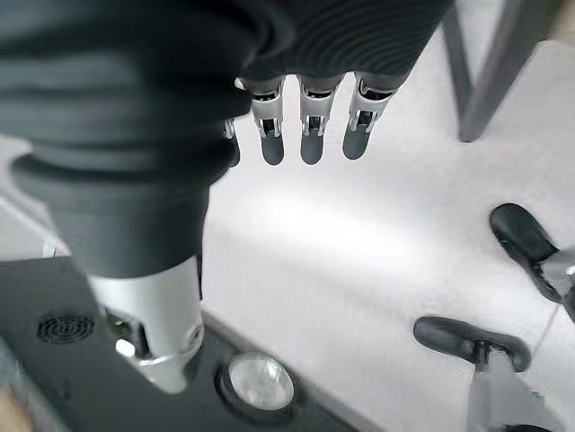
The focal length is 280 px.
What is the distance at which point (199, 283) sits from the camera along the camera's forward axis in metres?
0.072

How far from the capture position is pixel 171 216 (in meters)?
0.056

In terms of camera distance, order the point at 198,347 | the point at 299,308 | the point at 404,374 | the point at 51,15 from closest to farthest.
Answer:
the point at 51,15 → the point at 198,347 → the point at 404,374 → the point at 299,308

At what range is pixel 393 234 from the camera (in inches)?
24.18

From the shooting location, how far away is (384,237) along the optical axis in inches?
24.47

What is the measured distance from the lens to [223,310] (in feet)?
2.715

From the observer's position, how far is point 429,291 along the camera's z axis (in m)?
0.590

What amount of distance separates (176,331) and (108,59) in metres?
0.056

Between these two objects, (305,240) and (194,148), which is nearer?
(194,148)

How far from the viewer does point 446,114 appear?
1.864ft

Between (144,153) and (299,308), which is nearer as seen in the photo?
(144,153)

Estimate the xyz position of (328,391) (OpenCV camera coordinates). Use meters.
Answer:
(0.132, 0.390, 0.689)

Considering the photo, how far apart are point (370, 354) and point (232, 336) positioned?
0.381 m

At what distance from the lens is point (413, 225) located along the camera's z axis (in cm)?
59.8

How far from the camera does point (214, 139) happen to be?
0.059 meters

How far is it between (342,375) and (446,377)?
214 mm

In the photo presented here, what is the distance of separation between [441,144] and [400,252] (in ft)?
0.763

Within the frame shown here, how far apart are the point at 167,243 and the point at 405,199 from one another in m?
0.626

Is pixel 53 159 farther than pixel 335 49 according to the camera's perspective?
No

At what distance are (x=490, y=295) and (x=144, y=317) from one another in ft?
2.197

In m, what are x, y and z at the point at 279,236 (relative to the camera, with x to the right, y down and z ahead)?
(0.015, 0.017, 0.734)

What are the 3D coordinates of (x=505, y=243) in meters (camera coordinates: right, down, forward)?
(0.430, 0.025, 0.529)

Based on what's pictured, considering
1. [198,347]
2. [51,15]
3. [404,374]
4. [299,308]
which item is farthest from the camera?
[299,308]
